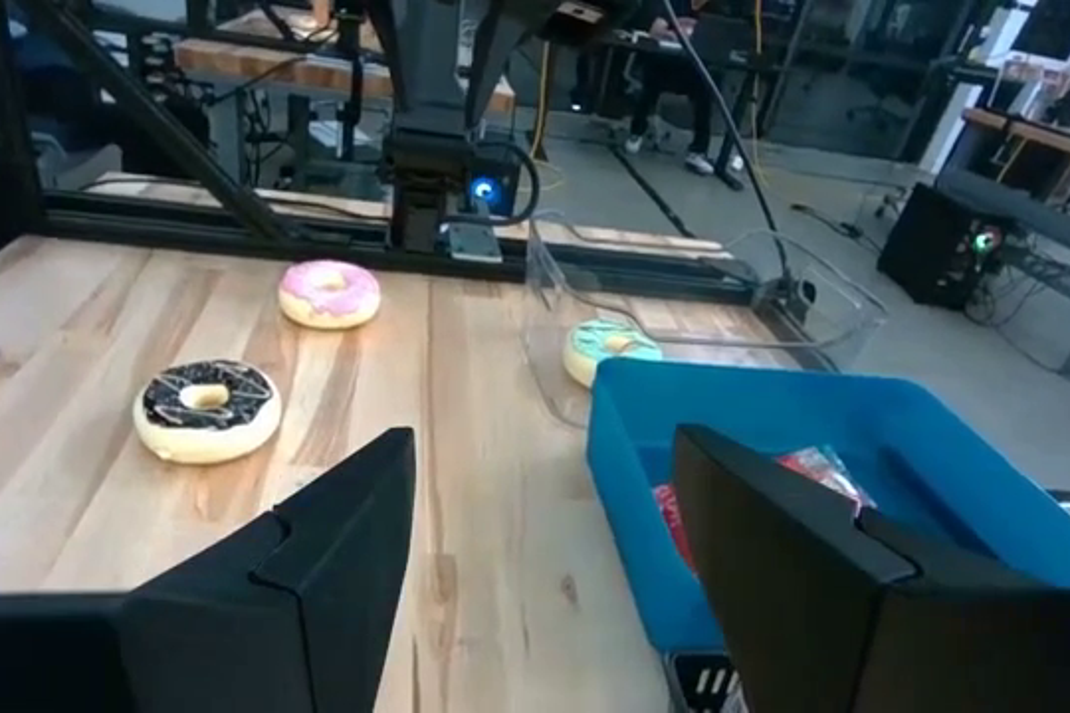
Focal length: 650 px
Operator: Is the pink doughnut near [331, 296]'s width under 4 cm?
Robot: nope
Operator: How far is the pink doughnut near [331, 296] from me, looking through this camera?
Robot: It's roughly 52.6 cm from the lens.
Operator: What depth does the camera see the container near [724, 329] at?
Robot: About 64.4 cm.
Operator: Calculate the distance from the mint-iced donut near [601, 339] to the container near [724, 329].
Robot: Straight line: 20.7 cm.
